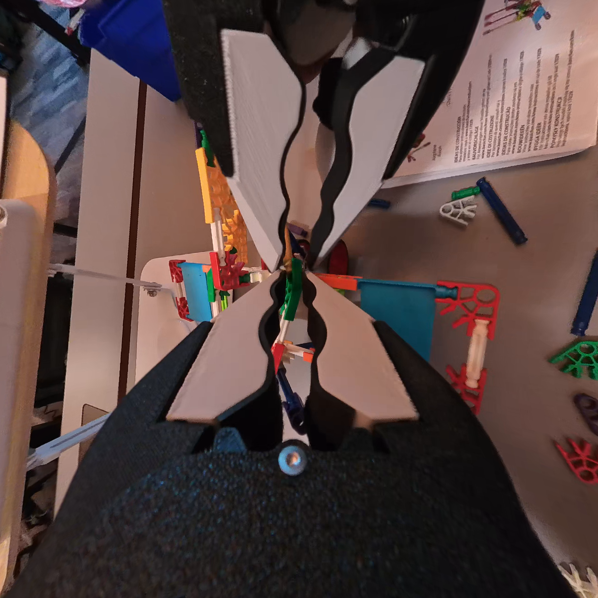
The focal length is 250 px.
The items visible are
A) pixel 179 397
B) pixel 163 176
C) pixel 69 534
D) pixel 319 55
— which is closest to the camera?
pixel 69 534

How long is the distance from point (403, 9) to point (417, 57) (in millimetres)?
14

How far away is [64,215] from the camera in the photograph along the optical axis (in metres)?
2.17

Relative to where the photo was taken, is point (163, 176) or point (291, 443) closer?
point (291, 443)

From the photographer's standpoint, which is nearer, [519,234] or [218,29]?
[218,29]

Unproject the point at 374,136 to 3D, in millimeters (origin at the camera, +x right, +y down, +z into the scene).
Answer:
(29, -63, 98)

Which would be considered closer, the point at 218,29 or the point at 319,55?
the point at 218,29

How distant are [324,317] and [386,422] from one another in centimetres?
4.4

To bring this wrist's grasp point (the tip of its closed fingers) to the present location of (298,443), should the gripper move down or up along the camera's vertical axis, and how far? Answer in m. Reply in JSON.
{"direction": "down", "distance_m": 0.047}

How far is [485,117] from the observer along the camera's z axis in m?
0.18

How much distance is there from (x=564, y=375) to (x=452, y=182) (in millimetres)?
155

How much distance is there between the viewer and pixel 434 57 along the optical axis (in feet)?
0.28

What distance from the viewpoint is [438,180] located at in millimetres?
202

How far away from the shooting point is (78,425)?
0.41 m

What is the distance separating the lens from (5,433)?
0.500 feet

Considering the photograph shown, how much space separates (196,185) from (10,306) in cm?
23.4

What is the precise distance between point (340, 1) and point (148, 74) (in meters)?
0.35

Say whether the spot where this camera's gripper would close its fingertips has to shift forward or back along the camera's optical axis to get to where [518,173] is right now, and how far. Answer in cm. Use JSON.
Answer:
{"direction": "forward", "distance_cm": 2.8}

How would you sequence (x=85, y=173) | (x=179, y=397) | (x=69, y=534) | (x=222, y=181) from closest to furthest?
(x=69, y=534), (x=179, y=397), (x=222, y=181), (x=85, y=173)

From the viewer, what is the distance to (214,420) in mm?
62

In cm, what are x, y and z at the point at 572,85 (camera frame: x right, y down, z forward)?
(17.1, -13.3, 15.7)

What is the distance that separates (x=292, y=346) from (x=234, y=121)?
0.402ft

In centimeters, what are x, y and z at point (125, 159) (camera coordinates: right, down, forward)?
(-27.6, -22.2, 39.9)

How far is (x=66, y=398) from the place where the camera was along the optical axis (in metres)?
0.44

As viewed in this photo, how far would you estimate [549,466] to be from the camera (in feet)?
0.54

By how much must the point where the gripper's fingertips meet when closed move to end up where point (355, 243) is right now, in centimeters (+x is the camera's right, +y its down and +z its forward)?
(5.2, -3.5, 7.7)

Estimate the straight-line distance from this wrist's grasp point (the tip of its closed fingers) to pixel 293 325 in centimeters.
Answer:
10.8
